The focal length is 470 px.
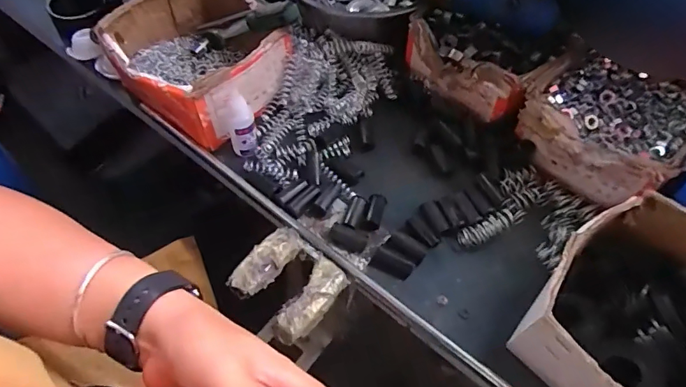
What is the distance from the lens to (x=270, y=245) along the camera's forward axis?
1.226ft

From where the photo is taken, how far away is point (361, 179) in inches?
17.60

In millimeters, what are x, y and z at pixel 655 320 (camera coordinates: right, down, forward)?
(221, 89, 333)

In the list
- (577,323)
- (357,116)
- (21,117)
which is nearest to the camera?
(577,323)

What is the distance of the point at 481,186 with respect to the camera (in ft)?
1.415

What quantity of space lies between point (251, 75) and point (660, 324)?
0.382 metres

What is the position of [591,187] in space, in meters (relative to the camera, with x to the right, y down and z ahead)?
(0.223, -0.006, 0.421)

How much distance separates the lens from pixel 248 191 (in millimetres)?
420

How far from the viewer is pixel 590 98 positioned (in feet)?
1.499

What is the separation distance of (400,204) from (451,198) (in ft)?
0.152

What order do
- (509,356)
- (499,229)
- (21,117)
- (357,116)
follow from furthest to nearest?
1. (21,117)
2. (357,116)
3. (499,229)
4. (509,356)

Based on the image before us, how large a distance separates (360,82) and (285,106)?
0.081m

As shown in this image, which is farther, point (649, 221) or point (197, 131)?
point (197, 131)

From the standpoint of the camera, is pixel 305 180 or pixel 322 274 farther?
pixel 305 180

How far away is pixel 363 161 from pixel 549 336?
228 mm

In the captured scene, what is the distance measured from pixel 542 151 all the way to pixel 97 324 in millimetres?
382

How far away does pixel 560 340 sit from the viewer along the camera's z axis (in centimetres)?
30.1

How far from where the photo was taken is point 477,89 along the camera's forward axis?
1.464ft

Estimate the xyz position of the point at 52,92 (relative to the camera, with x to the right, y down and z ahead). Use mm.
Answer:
(-642, -222, 1023)

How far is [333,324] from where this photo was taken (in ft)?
1.579

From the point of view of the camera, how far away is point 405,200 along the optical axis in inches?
16.92

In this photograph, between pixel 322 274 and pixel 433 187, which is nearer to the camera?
pixel 322 274

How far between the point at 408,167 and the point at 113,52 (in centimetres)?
29.7
